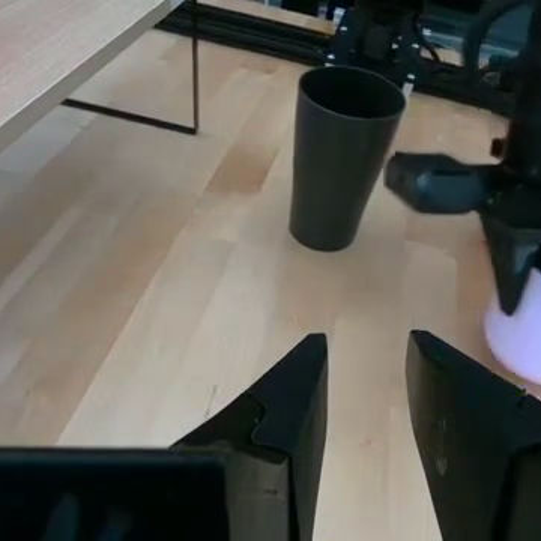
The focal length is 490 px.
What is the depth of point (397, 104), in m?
0.35
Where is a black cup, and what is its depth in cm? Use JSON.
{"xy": [343, 155], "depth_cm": 34.2}
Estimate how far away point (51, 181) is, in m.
0.42
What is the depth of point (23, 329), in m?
0.32
